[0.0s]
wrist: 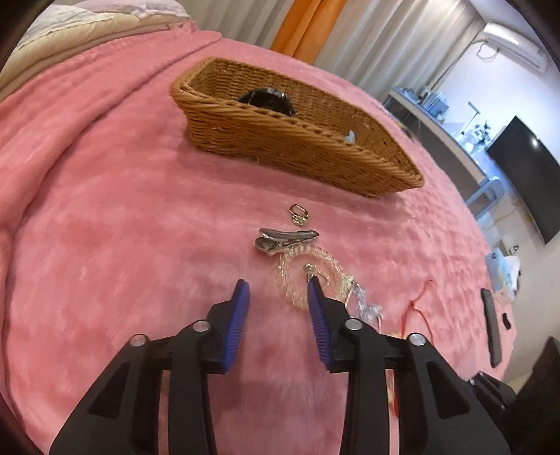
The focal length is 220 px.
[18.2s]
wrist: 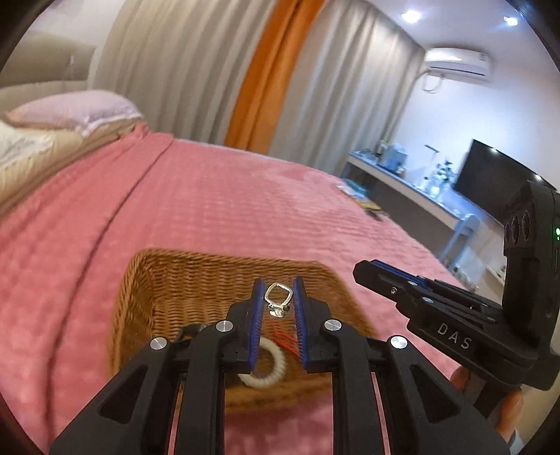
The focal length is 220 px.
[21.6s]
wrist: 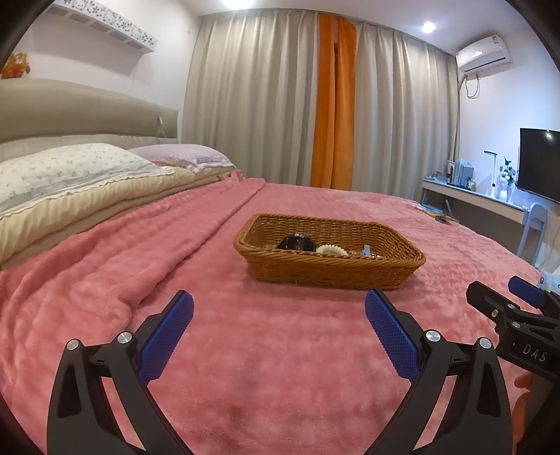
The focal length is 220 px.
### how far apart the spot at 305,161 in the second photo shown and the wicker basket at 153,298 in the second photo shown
Roughly 204.8cm

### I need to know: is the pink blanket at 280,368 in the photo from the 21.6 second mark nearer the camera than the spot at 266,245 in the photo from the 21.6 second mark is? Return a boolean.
True

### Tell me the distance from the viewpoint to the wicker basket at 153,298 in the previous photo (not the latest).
Roughly 23.3cm

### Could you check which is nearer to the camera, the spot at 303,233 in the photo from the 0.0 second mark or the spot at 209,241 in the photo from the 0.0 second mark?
The spot at 209,241 in the photo from the 0.0 second mark

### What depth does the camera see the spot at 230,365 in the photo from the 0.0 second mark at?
Roughly 6.8cm

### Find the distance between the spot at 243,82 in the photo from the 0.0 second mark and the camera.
Roughly 24.8cm

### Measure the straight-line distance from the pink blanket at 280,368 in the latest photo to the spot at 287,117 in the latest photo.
Roughly 212.1cm

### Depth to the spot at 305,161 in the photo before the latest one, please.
Roughly 207.6cm

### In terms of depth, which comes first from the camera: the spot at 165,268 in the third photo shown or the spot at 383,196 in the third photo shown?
The spot at 165,268 in the third photo shown

